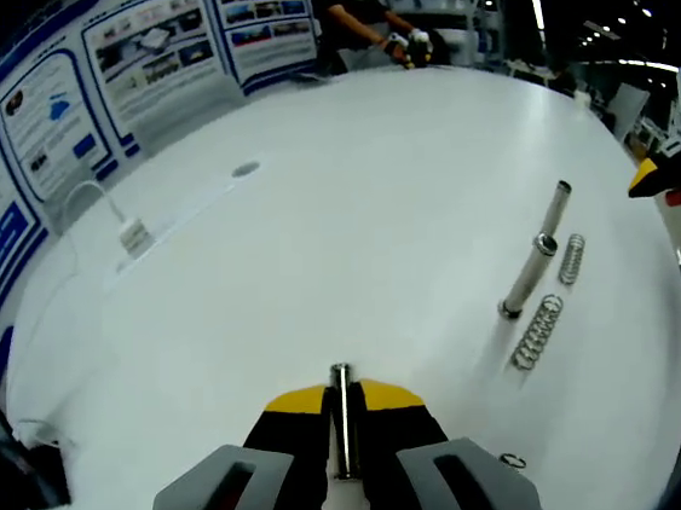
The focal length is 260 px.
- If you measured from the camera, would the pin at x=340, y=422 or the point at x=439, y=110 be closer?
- the pin at x=340, y=422
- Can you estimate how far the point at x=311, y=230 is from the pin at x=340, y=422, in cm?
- approximately 14.7 cm
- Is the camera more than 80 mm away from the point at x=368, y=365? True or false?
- true
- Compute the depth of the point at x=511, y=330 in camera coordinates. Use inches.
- approximately 4.8 in
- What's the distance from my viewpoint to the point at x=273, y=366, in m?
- approximately 0.132 m
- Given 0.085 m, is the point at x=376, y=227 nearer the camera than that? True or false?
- false
